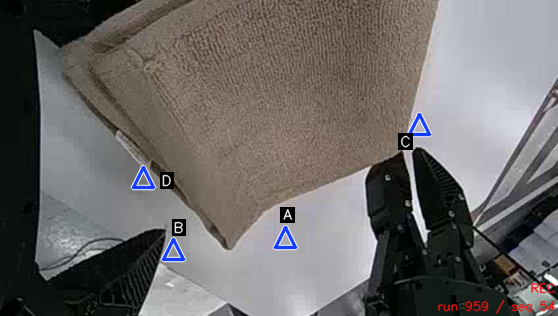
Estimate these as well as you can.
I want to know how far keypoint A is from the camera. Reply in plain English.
I'd estimate 36.3 centimeters.
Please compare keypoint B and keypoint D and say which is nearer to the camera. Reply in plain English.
Going with keypoint D.
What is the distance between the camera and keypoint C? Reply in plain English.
Depth: 33.4 centimeters.
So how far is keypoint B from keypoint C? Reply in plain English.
Somewhere around 30.2 centimeters.
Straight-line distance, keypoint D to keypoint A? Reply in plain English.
~20.9 centimeters
